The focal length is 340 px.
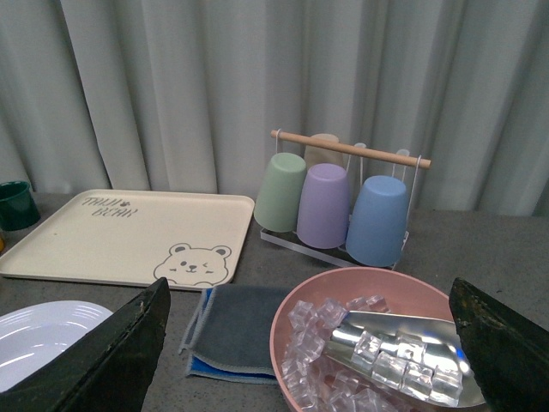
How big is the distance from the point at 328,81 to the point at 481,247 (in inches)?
15.53

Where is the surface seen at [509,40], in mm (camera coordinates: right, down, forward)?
(374, -270, 538)

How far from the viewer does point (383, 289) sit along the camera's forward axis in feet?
1.290

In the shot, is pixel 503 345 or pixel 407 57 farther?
pixel 407 57

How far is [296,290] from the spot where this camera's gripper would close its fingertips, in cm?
26.6

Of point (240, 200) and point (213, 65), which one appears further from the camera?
point (240, 200)

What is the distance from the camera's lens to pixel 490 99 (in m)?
0.591

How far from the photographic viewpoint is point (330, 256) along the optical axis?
54.4cm

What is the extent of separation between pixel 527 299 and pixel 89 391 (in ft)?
1.924

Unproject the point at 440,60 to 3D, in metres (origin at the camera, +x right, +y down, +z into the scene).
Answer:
(0.282, -0.255, 0.576)

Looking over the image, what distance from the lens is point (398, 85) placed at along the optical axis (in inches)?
24.16

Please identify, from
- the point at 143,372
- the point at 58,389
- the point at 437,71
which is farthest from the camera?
the point at 437,71

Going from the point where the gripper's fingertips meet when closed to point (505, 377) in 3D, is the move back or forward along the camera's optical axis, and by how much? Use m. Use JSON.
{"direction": "back", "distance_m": 0.021}

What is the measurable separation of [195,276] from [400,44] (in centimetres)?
51.7

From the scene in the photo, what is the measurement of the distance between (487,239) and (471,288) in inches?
24.25

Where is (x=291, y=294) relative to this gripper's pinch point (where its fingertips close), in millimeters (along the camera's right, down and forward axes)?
(9, 65, 253)

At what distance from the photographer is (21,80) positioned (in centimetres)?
62.0

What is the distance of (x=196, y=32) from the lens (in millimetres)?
560

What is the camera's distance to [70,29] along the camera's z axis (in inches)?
21.71

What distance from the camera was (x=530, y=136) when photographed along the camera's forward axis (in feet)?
2.038

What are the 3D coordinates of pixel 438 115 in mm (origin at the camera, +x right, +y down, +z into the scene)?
(317, -183, 656)

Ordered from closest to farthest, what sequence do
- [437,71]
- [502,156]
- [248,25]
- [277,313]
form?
[277,313] → [248,25] → [437,71] → [502,156]

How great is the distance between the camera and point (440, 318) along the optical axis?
0.355 meters

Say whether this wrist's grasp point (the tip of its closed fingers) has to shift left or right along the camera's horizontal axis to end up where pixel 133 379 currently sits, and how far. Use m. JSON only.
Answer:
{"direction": "left", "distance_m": 0.041}

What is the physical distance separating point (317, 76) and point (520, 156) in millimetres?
417

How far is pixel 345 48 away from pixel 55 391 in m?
0.608
